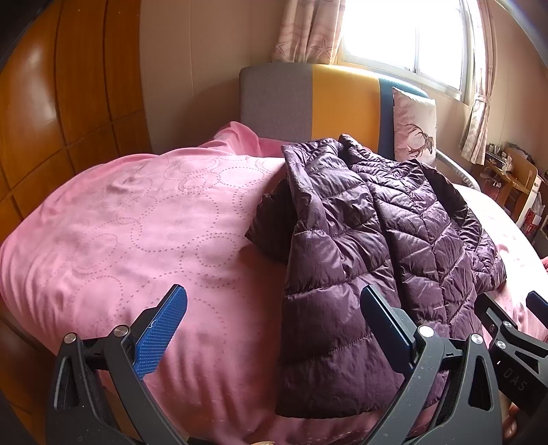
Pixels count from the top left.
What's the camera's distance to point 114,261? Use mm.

252

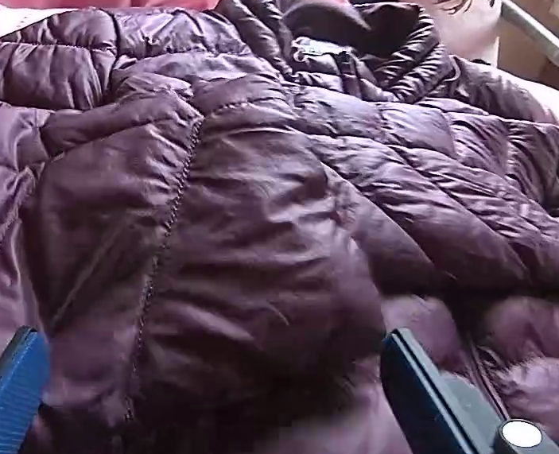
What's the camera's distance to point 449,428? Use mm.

79

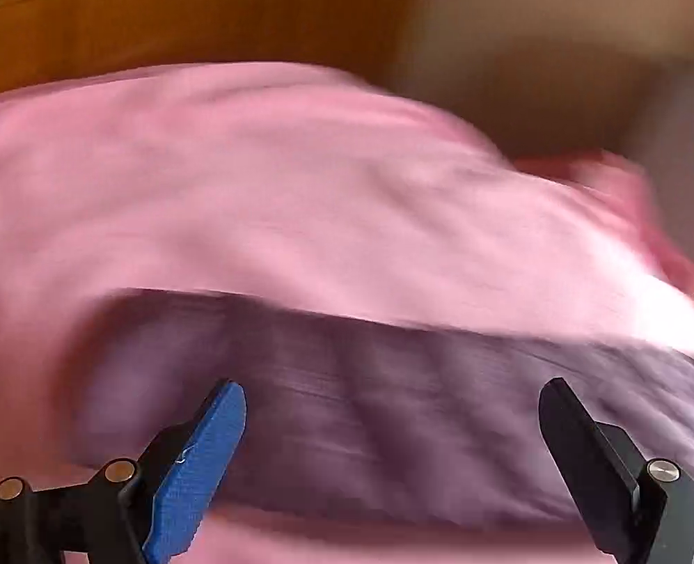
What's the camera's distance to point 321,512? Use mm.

180

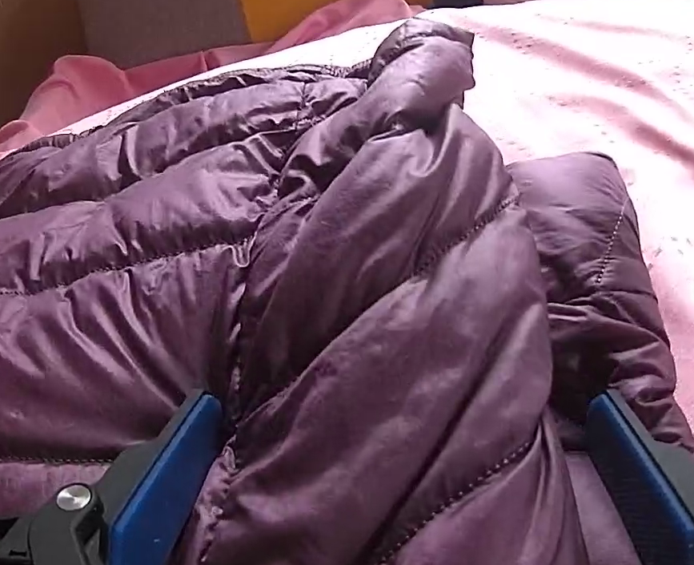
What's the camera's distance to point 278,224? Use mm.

135

